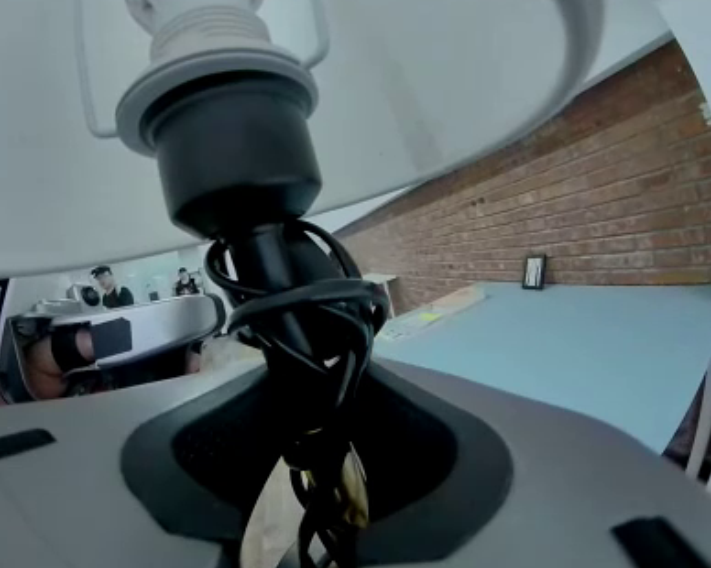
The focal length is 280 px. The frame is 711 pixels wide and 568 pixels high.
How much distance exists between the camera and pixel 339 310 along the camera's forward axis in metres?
0.086

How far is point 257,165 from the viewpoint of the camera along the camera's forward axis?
0.073 meters

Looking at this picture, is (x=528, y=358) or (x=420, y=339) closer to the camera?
(x=528, y=358)

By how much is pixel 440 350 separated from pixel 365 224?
247.7cm

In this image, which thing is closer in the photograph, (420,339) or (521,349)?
(521,349)

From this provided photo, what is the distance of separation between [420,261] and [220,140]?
227.5cm

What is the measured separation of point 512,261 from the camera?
132.9 cm

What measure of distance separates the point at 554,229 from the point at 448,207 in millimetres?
737

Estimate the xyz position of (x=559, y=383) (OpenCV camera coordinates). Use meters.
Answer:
(0.474, 0.248, 0.580)

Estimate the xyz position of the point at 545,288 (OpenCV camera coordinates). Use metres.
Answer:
(0.831, 0.047, 1.120)

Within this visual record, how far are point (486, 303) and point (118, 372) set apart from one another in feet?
4.334

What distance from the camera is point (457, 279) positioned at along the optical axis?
6.086ft

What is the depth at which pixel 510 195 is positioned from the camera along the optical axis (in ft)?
3.872

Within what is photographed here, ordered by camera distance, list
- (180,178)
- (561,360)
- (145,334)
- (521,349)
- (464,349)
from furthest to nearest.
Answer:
(464,349) → (521,349) → (561,360) → (145,334) → (180,178)

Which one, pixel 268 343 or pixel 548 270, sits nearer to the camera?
pixel 268 343

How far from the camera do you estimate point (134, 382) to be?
0.157m

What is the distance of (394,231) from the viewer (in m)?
2.531

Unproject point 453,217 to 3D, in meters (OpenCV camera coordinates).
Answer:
(0.619, -0.401, 1.657)

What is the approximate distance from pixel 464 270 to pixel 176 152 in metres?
1.838

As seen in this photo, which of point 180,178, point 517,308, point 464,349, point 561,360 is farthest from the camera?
point 517,308

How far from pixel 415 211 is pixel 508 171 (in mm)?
972

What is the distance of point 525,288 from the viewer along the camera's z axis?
3.952 ft

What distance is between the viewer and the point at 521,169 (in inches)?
41.74
